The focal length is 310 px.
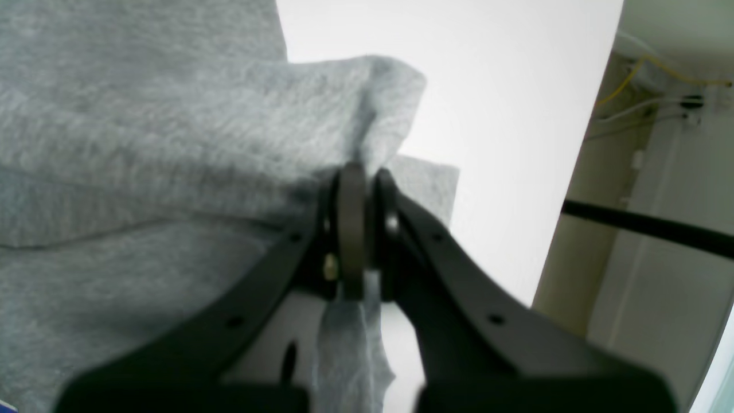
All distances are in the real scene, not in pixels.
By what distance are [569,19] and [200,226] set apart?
27.9 centimetres

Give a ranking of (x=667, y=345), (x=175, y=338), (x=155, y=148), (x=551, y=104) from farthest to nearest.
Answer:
(x=667, y=345) > (x=551, y=104) > (x=155, y=148) > (x=175, y=338)

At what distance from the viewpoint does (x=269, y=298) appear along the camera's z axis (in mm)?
64

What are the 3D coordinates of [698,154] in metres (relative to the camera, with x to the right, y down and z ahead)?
(1.249, -0.200, 1.168)

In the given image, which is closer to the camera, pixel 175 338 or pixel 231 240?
pixel 175 338

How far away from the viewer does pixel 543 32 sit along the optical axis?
0.224 metres

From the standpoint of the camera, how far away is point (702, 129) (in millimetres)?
1167

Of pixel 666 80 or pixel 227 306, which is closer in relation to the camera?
pixel 227 306

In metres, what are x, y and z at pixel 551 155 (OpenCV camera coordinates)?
(0.144, -0.041, 0.245)

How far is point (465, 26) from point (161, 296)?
231 mm

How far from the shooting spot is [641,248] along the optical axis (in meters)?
1.326

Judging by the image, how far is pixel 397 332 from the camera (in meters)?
0.231

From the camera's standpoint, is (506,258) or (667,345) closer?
(506,258)

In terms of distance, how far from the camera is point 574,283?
1.335m

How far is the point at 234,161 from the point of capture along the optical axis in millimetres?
121

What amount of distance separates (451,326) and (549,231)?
232 millimetres

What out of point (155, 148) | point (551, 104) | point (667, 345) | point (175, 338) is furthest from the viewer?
point (667, 345)

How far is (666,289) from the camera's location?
1.244 m

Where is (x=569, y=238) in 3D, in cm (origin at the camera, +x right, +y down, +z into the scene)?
(82.3, 12.8, 128.2)

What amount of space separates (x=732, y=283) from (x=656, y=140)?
0.587m

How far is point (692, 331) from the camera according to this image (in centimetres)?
115.3

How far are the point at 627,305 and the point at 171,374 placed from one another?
5.777ft

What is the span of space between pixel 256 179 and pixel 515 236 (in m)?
0.206
